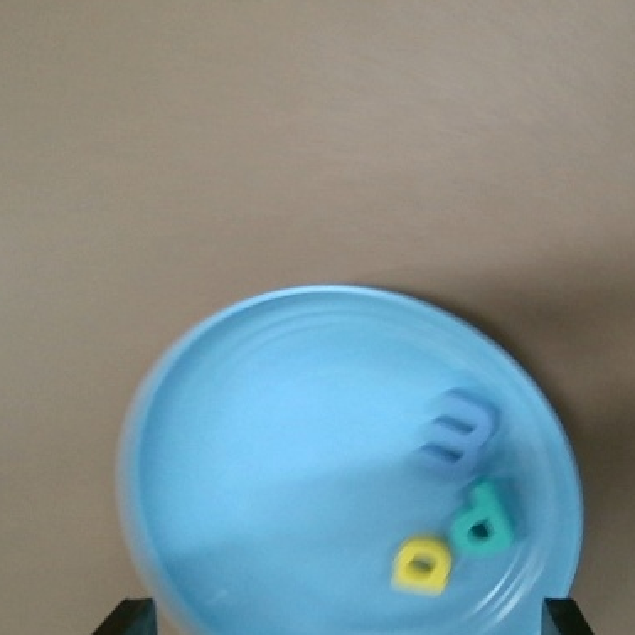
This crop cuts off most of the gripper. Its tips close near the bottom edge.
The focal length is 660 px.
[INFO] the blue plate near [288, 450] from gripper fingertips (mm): 135
